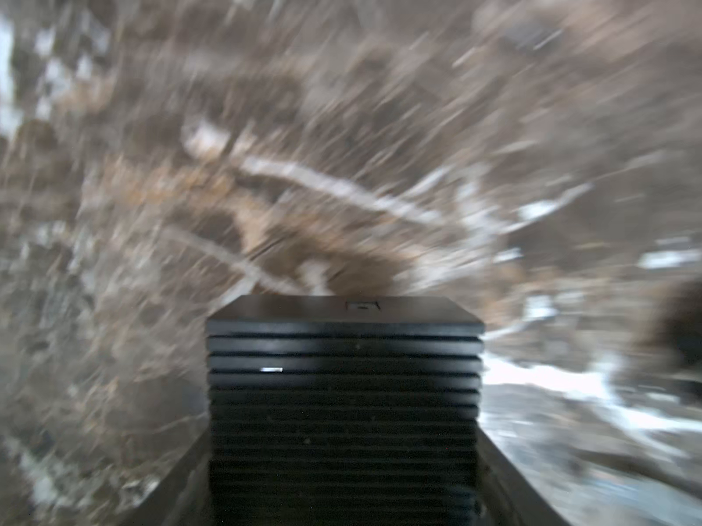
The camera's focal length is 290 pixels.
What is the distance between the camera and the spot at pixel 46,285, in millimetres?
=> The depth is 102 mm.
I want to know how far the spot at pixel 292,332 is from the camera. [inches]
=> Looks like 2.6 in.
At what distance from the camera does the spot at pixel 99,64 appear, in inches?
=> Approximately 4.2 in.
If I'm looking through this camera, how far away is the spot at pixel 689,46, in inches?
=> Maybe 5.8 in.
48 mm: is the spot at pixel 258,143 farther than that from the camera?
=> yep
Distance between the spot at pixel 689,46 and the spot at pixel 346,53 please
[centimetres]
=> Roughly 16.5 cm in a straight line.
